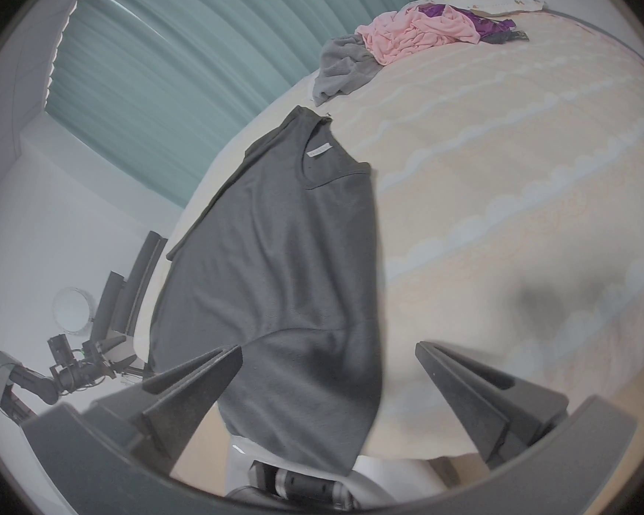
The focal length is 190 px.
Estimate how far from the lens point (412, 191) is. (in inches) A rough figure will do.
Depth: 5in.

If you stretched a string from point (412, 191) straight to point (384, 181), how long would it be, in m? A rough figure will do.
That's roughly 0.03m.

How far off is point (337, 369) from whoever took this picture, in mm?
About 106mm from the camera.

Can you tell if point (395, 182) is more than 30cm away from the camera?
no

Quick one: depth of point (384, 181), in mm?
About 153mm from the camera.

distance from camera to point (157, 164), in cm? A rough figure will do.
Close to 163cm.

